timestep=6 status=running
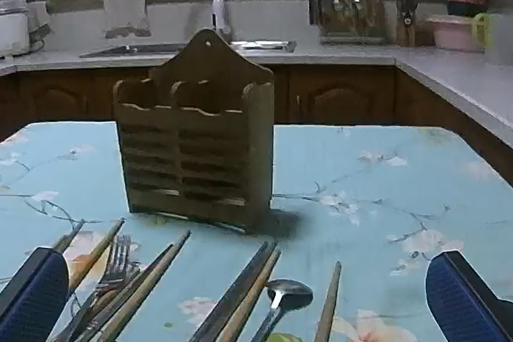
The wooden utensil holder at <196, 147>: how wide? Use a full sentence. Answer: The wooden utensil holder at <196, 147> measures 6.2 inches across.
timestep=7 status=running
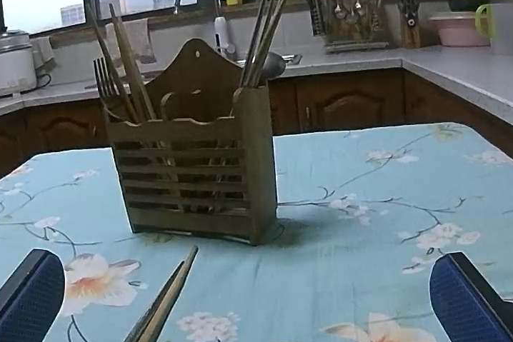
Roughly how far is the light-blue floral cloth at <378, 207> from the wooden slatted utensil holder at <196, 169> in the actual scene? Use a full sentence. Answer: Going straight from the light-blue floral cloth at <378, 207> to the wooden slatted utensil holder at <196, 169> covers 7.2 inches.
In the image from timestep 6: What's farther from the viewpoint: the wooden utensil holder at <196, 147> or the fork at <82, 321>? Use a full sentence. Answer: Out of the wooden utensil holder at <196, 147> and the fork at <82, 321>, the one further from the camera is the wooden utensil holder.
